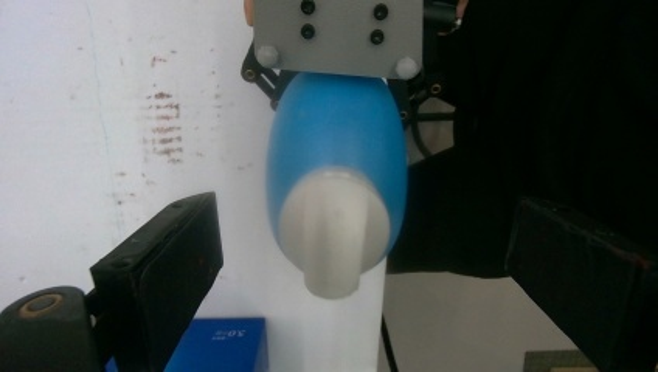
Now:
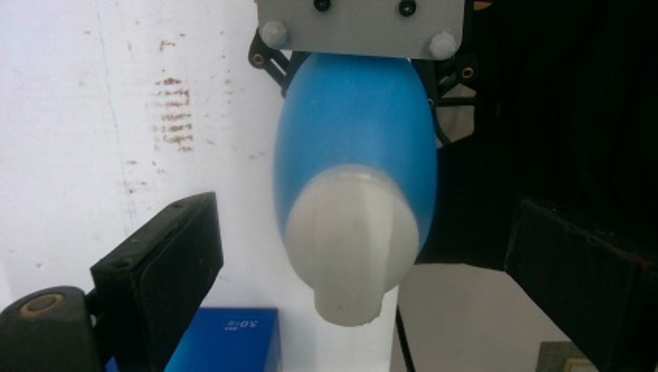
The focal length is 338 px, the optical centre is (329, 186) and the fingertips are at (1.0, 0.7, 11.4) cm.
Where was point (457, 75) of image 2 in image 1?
[427, 90]
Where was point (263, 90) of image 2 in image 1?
[251, 104]
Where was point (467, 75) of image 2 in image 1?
[436, 90]
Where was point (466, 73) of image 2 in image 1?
[435, 89]
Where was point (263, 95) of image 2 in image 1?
[251, 108]
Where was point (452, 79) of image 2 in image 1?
[423, 94]
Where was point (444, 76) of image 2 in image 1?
[415, 91]
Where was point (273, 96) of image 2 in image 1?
[262, 110]
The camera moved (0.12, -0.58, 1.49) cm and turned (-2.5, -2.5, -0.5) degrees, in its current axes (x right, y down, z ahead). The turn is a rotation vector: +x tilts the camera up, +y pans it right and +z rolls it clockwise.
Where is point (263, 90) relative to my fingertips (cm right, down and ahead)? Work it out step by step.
Match in image 1: (251, 104)
Lens distortion: small
Without the rotation = (251, 104) rotated by (2.5, 2.5, 0.5) degrees = (266, 88)
Parallax in x = 266 − 263 = 3 px, too small to triangulate
Depth by eye ≈ 34.8 cm
Right of the camera = (x − centre x) × depth ÷ focal length = (263 − 329) × 34.8 ÷ 338 = -6.8 cm
Down from the camera = (y − centre y) × depth ÷ focal length = (90 − 186) × 34.8 ÷ 338 = -9.9 cm
Offset = (right, down, depth) − fingertips = (-6.8, -9.9, 34.8) − (1.0, 0.7, 11.4) = (-7.8, -10.6, 23.4) cm
Would the fingertips close on that exact spot? no
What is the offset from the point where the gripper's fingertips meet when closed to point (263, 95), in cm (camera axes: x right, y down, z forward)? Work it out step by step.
Match in image 1: (251, 108)
Lens distortion: small
Without the rotation = (251, 108) rotated by (2.5, 2.5, 0.5) degrees = (266, 92)
Parallax in x = 266 − 263 = 3 px, too small to triangulate
Depth by eye ≈ 34.9 cm
Right of the camera = (x − centre x) × depth ÷ focal length = (263 − 329) × 34.9 ÷ 338 = -6.8 cm
Down from the camera = (y − centre y) × depth ÷ focal length = (95 − 186) × 34.9 ÷ 338 = -9.4 cm
Offset = (right, down, depth) − fingertips = (-6.8, -9.4, 34.9) − (1.0, 0.7, 11.4) = (-7.8, -10.1, 23.5) cm
Would the fingertips close on that exact spot? no
